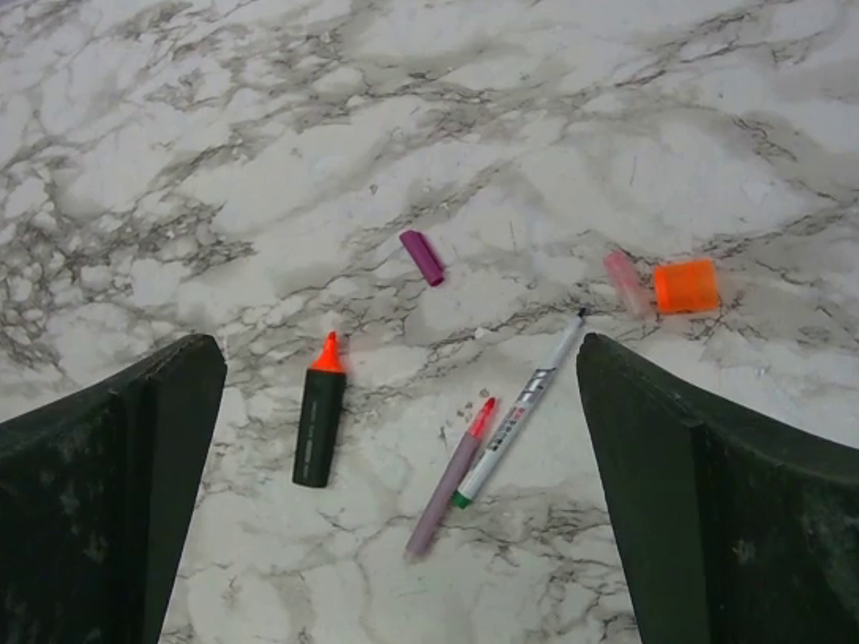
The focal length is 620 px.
In the wrist camera image, does the pinkish pen seen at x=450, y=475 need to be moved right or left to be at the pale pink cap seen at x=624, y=280?
right
Up or down: where is the pinkish pen seen at x=450, y=475 in the image relative to the pale pink cap seen at x=624, y=280?
down
From the pale pink cap seen at x=624, y=280, is the greyish pen seen at x=525, y=404 down or up in the frame?
down
Looking at this shot, are the fingertips on the left side of the greyish pen seen at x=525, y=404? Return a boolean.
true
